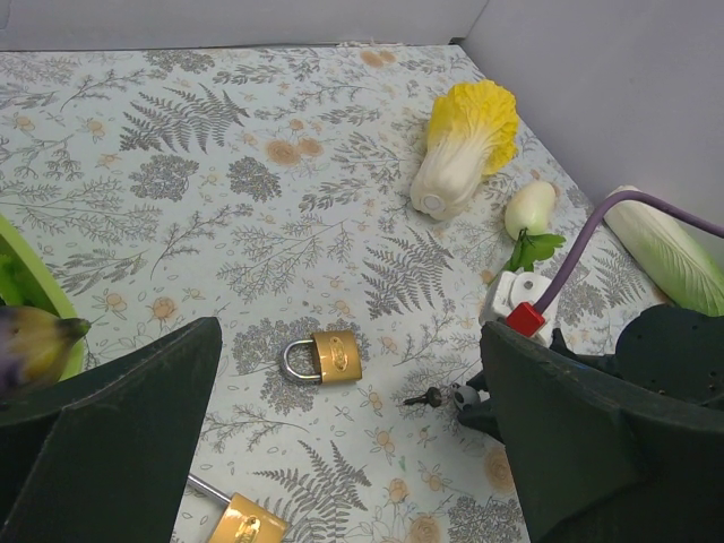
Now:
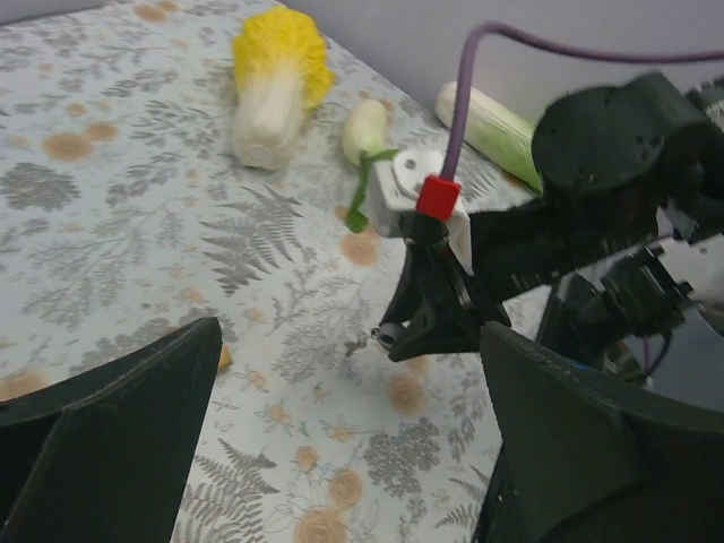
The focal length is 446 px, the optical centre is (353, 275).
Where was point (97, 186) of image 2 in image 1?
[295, 191]
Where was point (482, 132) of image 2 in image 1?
[646, 242]
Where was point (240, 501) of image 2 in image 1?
[333, 504]
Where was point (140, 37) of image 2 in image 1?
[359, 77]
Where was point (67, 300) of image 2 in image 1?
[249, 277]
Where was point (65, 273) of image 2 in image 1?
[253, 254]
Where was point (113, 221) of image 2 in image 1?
[299, 223]
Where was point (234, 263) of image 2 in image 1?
[384, 291]
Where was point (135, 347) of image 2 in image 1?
[288, 335]
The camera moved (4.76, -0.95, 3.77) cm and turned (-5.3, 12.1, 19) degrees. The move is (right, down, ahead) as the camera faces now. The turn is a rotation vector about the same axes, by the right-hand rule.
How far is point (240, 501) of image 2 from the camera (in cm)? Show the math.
In image 1: (333, 504)
Lens distortion: small
Corrected for the turn = (333, 504) rotated by (5.3, -12.1, -19) degrees = (309, 467)
Parallax in x = 309 - 240 = 69 px
Pixels from centre = 309 - 353 = -44 px
Depth = (focal length * move right - pixels from centre * move ahead) / parallax = (446 * 4.76 - (-44) * 3.77) / 69 = (2122.96 - (-165.88)) / 69 = 2288.84 / 69 = 33.2 cm
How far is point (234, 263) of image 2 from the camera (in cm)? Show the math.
In image 1: (384, 291)
Lens distortion: small
Corrected for the turn = (384, 291) rotated by (5.3, -12.1, -19) degrees = (288, 255)
Parallax in x = 288 - 234 = 54 px
Pixels from centre = 288 - 353 = -65 px
Depth = (focal length * move right - pixels from centre * move ahead) / parallax = (446 * 4.76 - (-65) * 3.77) / 54 = (2122.96 - (-245.05)) / 54 = 2368.01 / 54 = 43.9 cm
